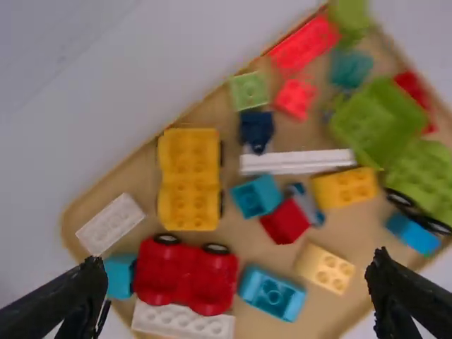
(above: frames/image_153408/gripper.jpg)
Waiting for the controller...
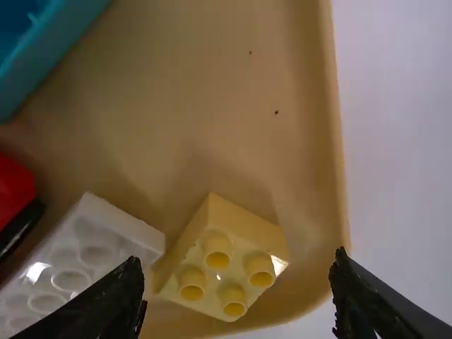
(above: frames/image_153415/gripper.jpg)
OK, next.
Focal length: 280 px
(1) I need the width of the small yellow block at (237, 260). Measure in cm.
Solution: 3.6
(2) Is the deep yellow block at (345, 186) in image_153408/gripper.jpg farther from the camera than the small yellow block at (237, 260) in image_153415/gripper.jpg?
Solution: Yes.
